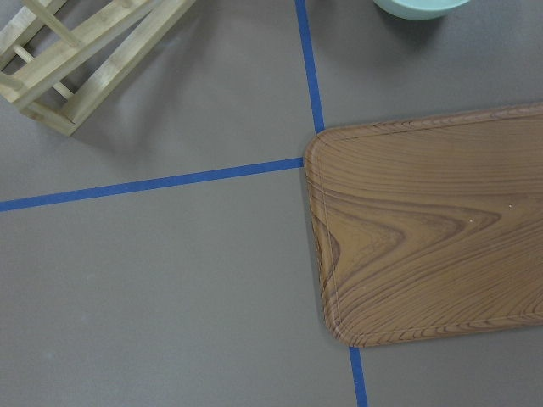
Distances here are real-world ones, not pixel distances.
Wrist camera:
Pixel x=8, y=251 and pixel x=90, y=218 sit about 9.1 centimeters from each other.
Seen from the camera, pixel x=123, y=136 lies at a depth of 40.5 centimeters.
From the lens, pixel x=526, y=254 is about 38.3 centimeters away.
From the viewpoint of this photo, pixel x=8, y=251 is 40.0 centimeters away.
